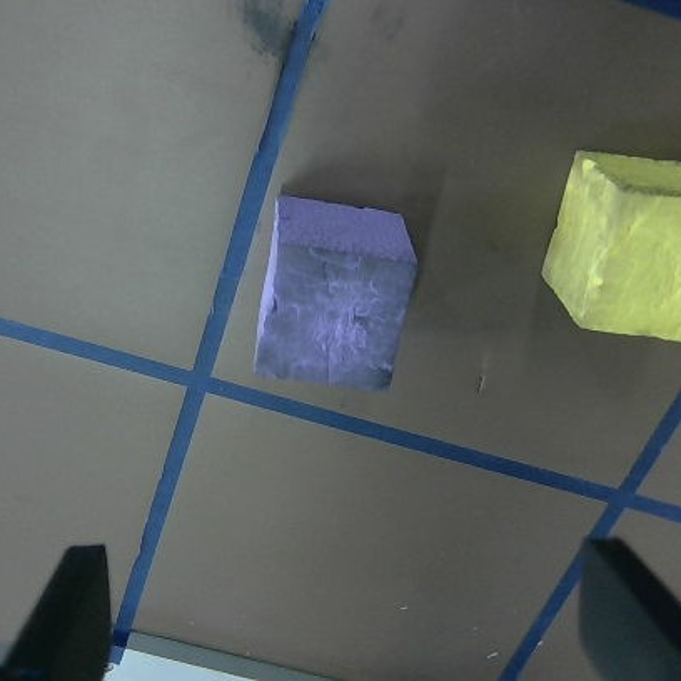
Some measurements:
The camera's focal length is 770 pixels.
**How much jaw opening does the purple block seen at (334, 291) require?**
about 5.9 cm

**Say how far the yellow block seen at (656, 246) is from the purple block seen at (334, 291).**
about 12.6 cm

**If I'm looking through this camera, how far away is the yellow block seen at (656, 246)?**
about 30.0 cm

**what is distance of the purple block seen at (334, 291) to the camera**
about 31.3 cm

